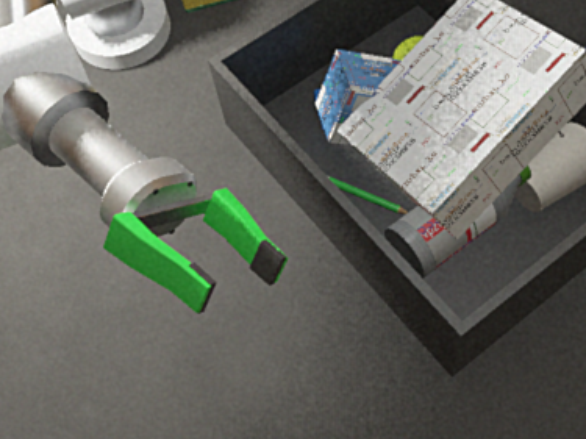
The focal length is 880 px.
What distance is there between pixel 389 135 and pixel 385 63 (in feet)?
0.37

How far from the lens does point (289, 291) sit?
0.94m

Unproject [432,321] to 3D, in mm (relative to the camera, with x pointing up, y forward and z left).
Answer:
(-96, 817, -131)

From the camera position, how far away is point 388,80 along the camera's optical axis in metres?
0.90

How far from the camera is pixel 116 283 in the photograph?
0.96 m

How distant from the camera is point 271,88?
1.03 meters

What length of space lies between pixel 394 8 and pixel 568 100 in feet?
1.09

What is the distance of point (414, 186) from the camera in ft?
2.69

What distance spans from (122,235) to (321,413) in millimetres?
360

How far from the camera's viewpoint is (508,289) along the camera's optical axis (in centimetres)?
78.5

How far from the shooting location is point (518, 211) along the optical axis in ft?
3.12

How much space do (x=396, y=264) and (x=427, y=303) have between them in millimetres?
46

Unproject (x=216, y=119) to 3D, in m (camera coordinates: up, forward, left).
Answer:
(0.118, 1.050, 0.090)

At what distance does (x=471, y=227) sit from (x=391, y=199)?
0.14 metres

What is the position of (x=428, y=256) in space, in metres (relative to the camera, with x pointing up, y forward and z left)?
(-0.036, 0.835, -0.130)

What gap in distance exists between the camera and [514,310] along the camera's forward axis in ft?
2.75

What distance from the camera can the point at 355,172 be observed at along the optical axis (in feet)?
3.26

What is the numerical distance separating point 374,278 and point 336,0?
12.67 inches
